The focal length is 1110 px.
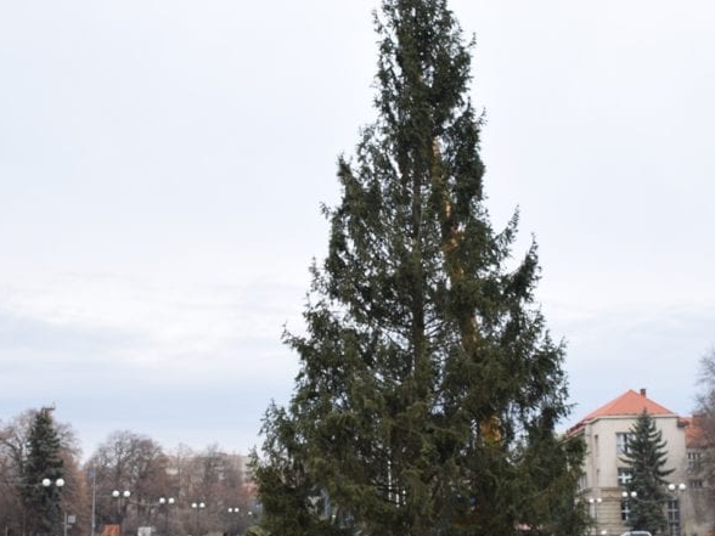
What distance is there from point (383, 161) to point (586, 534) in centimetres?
970

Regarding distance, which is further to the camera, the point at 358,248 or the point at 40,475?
the point at 40,475

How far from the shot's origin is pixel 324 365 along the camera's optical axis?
24097 mm

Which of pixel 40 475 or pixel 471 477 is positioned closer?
pixel 471 477

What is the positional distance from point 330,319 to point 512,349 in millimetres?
4121

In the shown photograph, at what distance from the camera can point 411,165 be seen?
1036 inches

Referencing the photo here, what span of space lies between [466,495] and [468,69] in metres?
10.3

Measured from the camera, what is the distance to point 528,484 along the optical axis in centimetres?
2269

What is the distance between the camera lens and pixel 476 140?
2643 centimetres

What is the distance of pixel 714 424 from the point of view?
72.1m

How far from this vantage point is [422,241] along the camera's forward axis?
83.4 feet

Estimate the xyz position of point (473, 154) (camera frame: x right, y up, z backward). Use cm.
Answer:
(277, 269, -2631)

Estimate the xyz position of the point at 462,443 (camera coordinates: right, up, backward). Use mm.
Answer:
(2237, -3716, -23386)

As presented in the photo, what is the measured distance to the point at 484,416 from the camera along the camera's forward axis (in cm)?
2396

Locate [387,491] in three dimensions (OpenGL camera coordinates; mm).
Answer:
(642, -4775, -23575)

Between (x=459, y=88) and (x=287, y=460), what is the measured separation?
9812 mm

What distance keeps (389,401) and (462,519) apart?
2.97 m

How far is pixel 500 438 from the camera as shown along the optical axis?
24.2 m

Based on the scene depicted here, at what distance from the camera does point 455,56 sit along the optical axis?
26.9 metres

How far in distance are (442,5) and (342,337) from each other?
9.01 m

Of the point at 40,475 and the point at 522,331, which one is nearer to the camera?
the point at 522,331
